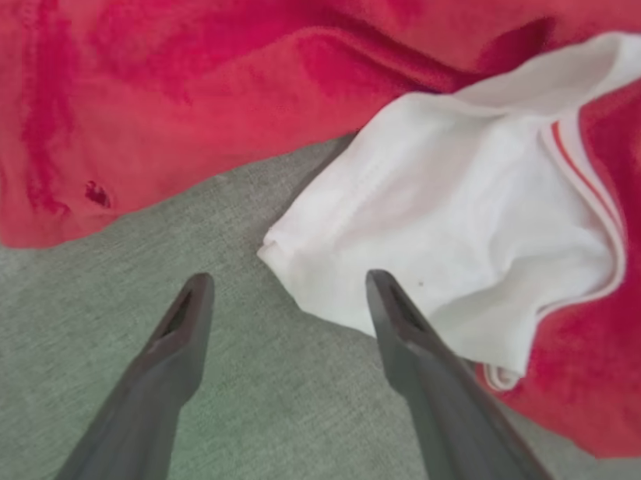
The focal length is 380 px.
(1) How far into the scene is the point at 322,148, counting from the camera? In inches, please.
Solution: Approximately 6.3 in
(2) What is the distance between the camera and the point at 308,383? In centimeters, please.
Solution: Approximately 14.8 cm
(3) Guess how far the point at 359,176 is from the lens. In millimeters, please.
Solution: Approximately 140 mm
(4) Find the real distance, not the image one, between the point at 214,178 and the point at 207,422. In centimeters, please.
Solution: Approximately 9.2 cm
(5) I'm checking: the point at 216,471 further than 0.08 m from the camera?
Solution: Yep
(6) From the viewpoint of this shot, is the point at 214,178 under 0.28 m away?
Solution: Yep
